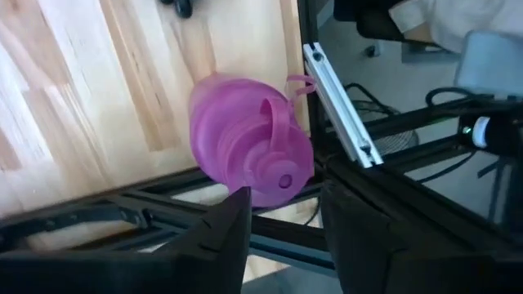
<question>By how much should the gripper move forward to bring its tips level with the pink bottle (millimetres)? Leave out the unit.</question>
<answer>24</answer>
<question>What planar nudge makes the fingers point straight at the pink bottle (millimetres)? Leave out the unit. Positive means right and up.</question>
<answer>[-16, 13]</answer>
